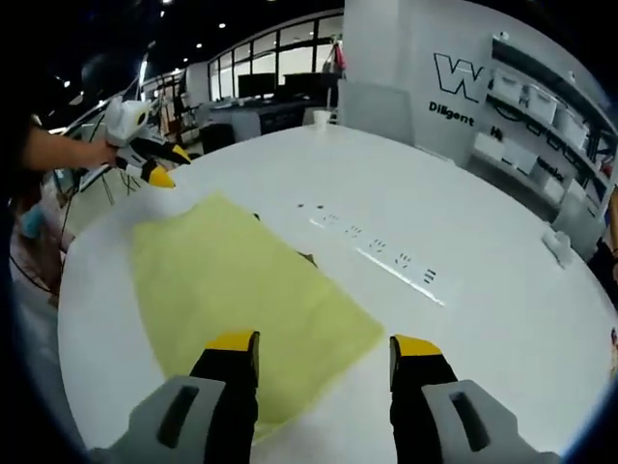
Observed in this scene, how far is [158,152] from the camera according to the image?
0.257 meters

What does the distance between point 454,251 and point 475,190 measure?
1.120 ft

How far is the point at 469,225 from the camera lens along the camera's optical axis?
0.330 m

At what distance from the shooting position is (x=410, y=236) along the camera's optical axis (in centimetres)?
29.8

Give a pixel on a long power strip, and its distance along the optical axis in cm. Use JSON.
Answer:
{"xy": [378, 254], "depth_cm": 26.8}

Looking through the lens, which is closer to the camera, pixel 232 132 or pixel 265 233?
pixel 265 233

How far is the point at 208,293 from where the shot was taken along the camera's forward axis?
207mm

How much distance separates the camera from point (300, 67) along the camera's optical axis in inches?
107.29

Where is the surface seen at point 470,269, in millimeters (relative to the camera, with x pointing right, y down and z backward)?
(229, 41, -249)

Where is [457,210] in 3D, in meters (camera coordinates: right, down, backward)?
(0.294, -0.068, -0.365)

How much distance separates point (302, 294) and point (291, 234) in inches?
4.08

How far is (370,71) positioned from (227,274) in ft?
8.331

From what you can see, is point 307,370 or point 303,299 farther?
point 303,299

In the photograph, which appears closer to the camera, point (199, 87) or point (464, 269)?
point (464, 269)

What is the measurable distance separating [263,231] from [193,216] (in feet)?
0.471

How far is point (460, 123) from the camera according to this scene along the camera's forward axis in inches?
59.58

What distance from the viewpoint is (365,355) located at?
0.560 feet

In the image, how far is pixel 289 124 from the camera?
196.2 cm
